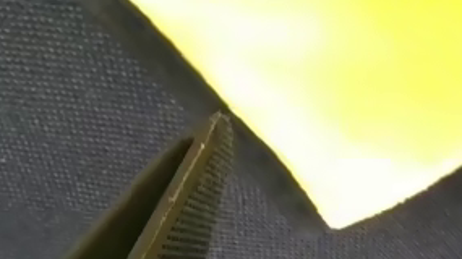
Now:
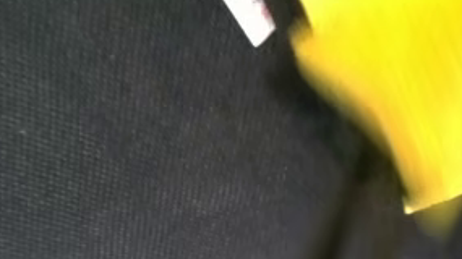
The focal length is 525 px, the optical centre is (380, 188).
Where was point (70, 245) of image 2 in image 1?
hidden
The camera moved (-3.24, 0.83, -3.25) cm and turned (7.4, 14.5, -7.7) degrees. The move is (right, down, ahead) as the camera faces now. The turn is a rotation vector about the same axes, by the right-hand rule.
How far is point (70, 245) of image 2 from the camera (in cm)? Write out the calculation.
Match in image 1: hidden, so can't triangulate
Depth by eye ≈ 16.7 cm
